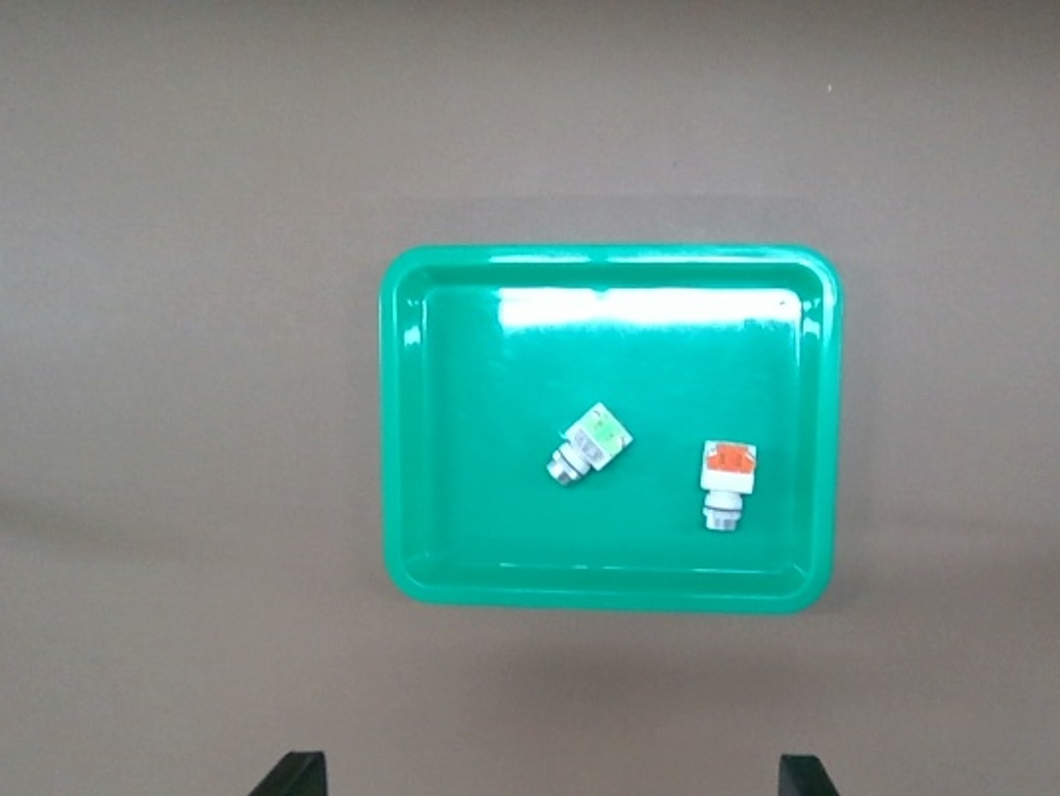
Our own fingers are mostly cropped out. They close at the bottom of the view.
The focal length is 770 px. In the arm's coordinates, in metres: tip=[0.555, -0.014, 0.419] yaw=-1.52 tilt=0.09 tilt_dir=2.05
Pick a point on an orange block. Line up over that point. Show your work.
Orange block: at (723, 478)
Where the gripper would land: (639, 492)
Gap right in the image ≈ 0.062 m
Gap up in the image ≈ 0.014 m
Image right, in the arm's axes = (cos(yaw), sin(yaw)) = (cos(-1.52), sin(-1.52)) = (0.051, -0.999)
Image up, in the arm's axes = (-sin(yaw), cos(yaw)) = (0.999, 0.051)
Move = gap right * image right + gap up * image up = 0.062 * (0.051, -0.999) + 0.014 * (0.999, 0.051) = (0.017, -0.061) m
Target = tip + move = (0.555, -0.014) + (0.017, -0.061) = (0.572, -0.075) m
Distance to move = sqrt(0.017^2 + (-0.061)^2) = 0.063 m
Lined up to begin with (within 0.02 m)? 0.063 >= 0.02, so no
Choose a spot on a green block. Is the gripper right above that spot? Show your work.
Green block: at (597, 441)
Where the gripper would land: (639, 492)
Gap right in the image ≈ -0.029 m
Gap up in the image ≈ 0.042 m
Image right, in the arm's axes = (cos(yaw), sin(yaw)) = (cos(-1.52), sin(-1.52)) = (0.051, -0.999)
Image up, in the arm's axes = (-sin(yaw), cos(yaw)) = (0.999, 0.051)
Move = gap right * image right + gap up * image up = -0.029 * (0.051, -0.999) + 0.042 * (0.999, 0.051) = (0.040, 0.031) m
Target = tip + move = (0.555, -0.014) + (0.040, 0.031) = (0.595, 0.017) m
Distance to move = sqrt(0.040^2 + 0.031^2) = 0.051 m
Lined up (within 0.02 m)? 0.051 >= 0.02, so no
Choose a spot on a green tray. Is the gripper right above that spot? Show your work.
Green tray: at (606, 257)
Where the gripper would land: (639, 492)
Gap right in the image ≈ -0.019 m
Gap up in the image ≈ 0.172 m
Image right, in the arm's axes = (cos(yaw), sin(yaw)) = (cos(-1.52), sin(-1.52)) = (0.051, -0.999)
Image up, in the arm's axes = (-sin(yaw), cos(yaw)) = (0.999, 0.051)
Move = gap right * image right + gap up * image up = -0.019 * (0.051, -0.999) + 0.172 * (0.999, 0.051) = (0.171, 0.028) m
Target = tip + move = (0.555, -0.014) + (0.171, 0.028) = (0.726, 0.014) m
Distance to move = sqrt(0.171^2 + 0.028^2) = 0.173 m
Lined up (within 0.02 m)? 0.173 >= 0.02, so no
